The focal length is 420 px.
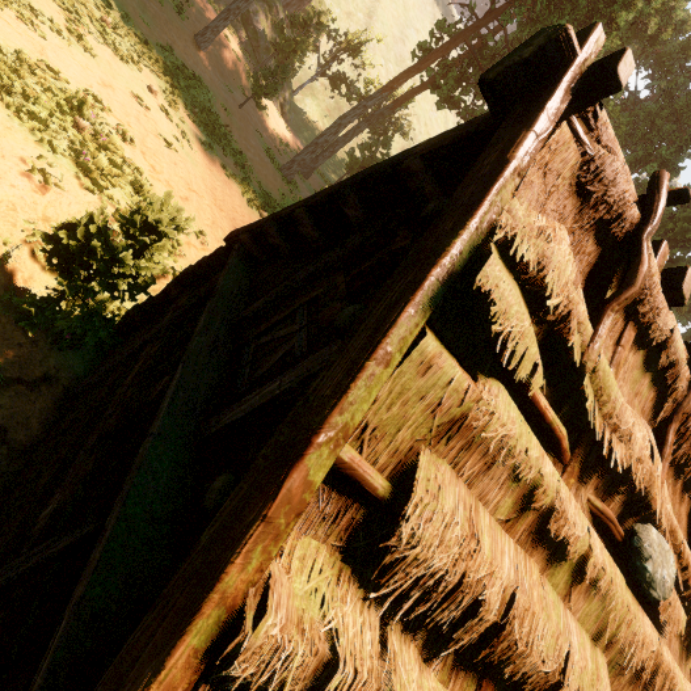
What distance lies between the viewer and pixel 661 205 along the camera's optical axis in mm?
3617

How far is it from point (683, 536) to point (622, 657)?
63.8 inches

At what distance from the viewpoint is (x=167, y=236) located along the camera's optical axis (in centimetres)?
608

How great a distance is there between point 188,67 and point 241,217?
8.91 metres

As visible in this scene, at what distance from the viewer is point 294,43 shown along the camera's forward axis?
2929 centimetres

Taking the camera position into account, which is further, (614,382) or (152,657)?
(614,382)

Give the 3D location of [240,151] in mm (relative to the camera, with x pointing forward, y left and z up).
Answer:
(22442, 5785, 10590)

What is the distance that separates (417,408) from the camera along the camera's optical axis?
225cm

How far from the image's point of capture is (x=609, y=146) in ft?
11.3

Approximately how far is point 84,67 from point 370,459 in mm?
15280

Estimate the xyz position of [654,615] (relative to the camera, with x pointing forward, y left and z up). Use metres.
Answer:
(4.68, -3.22, -2.83)

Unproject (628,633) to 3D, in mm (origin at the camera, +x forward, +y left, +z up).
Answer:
(3776, -2390, -2453)

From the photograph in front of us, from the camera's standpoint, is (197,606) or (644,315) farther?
(644,315)

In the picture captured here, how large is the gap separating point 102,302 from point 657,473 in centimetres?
935

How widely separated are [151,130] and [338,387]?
15.0 metres

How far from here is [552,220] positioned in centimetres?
311

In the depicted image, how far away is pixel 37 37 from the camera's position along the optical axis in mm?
10427

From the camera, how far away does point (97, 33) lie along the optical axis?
14117 millimetres

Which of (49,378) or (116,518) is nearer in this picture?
(116,518)

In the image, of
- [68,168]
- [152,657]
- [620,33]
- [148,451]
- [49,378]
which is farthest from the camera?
[620,33]

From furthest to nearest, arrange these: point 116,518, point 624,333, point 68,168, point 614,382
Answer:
point 68,168 > point 624,333 > point 614,382 > point 116,518

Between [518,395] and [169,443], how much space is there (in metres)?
2.64

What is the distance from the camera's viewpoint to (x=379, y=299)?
95.4 inches
